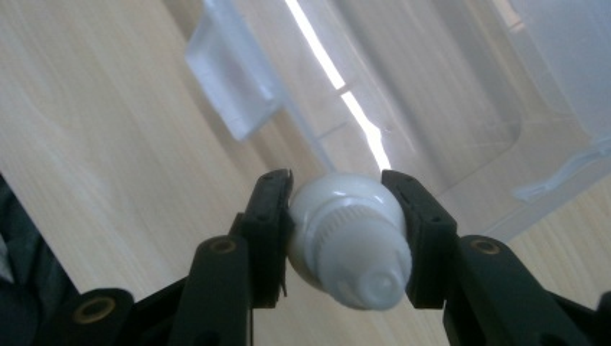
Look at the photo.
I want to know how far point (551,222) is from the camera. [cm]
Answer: 28.1cm
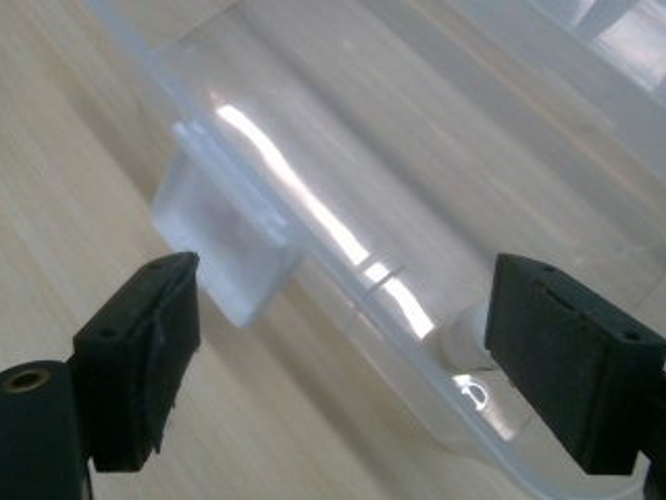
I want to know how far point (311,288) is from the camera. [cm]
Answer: 24.9cm
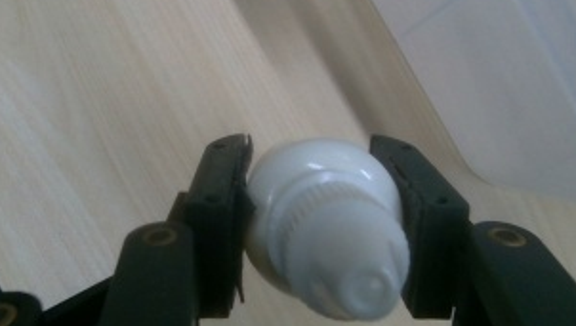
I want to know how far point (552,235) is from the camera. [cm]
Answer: 21.0cm
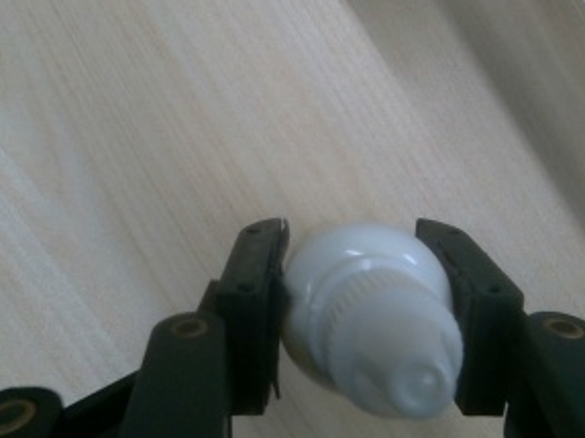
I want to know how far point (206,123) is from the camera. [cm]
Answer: 12.6cm
